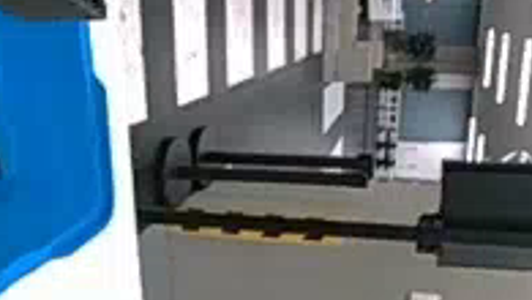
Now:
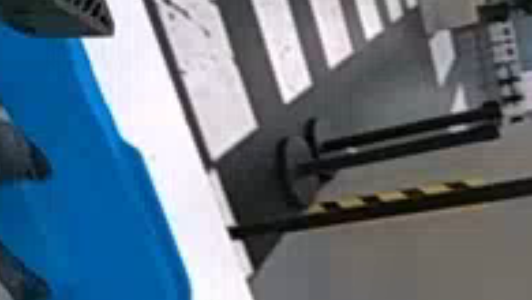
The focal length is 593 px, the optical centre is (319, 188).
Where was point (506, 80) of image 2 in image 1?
[383, 144]
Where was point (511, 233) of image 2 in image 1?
[356, 275]
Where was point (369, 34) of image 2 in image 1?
[272, 65]
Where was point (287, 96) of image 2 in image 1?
[182, 100]
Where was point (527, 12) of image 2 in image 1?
[416, 87]
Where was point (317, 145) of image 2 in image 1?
[198, 154]
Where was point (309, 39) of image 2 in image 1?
[216, 52]
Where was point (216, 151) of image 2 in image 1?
hidden
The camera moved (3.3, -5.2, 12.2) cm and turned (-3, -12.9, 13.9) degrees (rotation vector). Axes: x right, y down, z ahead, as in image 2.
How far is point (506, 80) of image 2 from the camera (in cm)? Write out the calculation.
Match in image 1: (383, 144)
Lens distortion: small
With the camera's turn undone = (383, 144) rotated by (3, 12.9, -13.9) degrees = (506, 78)
Shift in y = 78 - 80 = -2 px, too small to triangulate
Estimated depth ≈ 1073.8 cm
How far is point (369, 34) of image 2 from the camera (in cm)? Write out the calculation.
Match in image 1: (272, 65)
Lens distortion: small
With the camera's turn undone = (272, 65) rotated by (3, 12.9, -13.9) degrees = (373, 31)
Shift in x = 373 - 369 = 4 px, too small to triangulate
Estimated depth ≈ 416.6 cm
